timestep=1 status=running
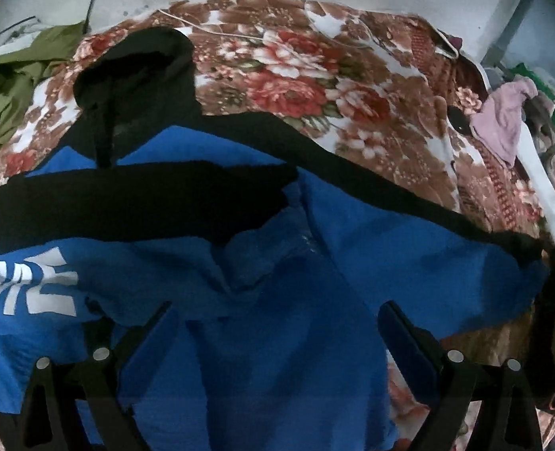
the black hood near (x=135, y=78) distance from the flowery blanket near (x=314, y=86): 30 cm
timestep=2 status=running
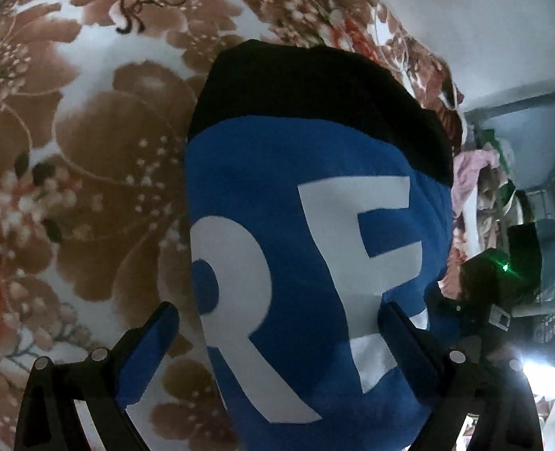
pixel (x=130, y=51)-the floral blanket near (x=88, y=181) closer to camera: the floral blanket near (x=88, y=181)
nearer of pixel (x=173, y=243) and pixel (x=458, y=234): pixel (x=173, y=243)
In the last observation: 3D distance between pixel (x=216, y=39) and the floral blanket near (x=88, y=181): 19 cm
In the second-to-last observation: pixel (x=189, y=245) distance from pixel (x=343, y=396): 16 cm
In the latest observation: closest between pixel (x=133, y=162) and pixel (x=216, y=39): pixel (x=133, y=162)
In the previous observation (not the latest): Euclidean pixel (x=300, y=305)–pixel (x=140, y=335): 12 cm
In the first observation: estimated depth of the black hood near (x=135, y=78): 27 cm
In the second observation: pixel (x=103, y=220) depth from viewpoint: 11 cm
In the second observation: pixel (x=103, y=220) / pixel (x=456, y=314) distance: 30 cm
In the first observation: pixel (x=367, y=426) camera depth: 13 cm
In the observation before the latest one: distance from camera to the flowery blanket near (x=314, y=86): 39 cm
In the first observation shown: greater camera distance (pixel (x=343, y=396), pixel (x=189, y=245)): pixel (x=189, y=245)
